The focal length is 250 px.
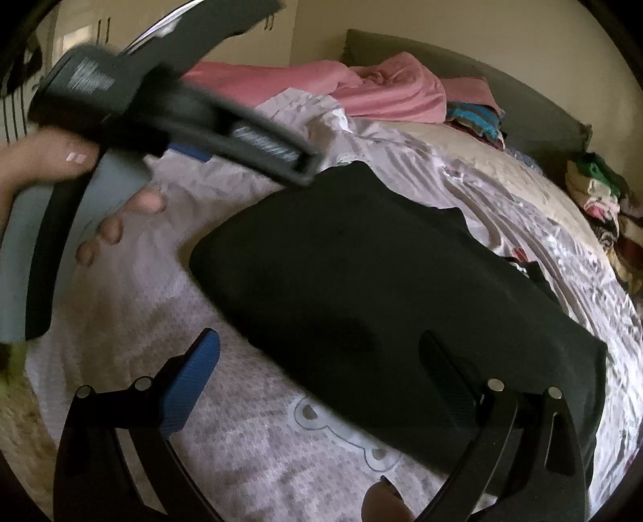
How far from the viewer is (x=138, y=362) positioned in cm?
11.6

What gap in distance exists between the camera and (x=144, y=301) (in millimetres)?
147

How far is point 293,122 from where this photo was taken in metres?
0.529

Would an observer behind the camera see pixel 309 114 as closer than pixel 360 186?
No

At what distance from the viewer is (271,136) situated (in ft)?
0.278

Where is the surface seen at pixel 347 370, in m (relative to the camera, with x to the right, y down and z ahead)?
(0.017, 0.061, 0.132)

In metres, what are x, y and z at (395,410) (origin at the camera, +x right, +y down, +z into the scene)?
(0.043, 0.083, 0.118)

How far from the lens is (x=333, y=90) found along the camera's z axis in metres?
0.709

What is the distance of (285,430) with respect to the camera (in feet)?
0.361

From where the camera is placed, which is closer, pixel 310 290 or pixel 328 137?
pixel 310 290

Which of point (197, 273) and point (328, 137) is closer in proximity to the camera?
point (197, 273)

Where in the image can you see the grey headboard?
[522, 105]

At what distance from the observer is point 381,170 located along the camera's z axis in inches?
13.89

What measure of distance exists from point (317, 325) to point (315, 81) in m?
0.732

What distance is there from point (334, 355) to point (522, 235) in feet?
1.282

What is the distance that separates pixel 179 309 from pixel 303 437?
11.7cm

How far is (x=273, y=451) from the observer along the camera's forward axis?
0.329 feet
